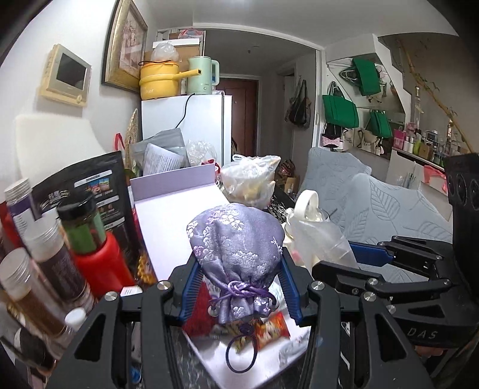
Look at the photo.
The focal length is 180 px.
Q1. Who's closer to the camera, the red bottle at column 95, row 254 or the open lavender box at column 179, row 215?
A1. That would be the red bottle.

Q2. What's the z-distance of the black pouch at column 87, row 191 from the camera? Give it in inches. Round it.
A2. It's 9 inches away.

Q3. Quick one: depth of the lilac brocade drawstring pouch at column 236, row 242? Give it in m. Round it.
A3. I'd say 0.10 metres.

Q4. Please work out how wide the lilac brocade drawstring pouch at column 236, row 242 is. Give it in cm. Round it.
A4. Close to 5 centimetres.

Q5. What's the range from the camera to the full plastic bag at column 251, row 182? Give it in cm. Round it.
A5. The camera is 50 centimetres from the full plastic bag at column 251, row 182.

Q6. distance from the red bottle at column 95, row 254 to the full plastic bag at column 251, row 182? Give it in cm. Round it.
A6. They're about 41 centimetres apart.

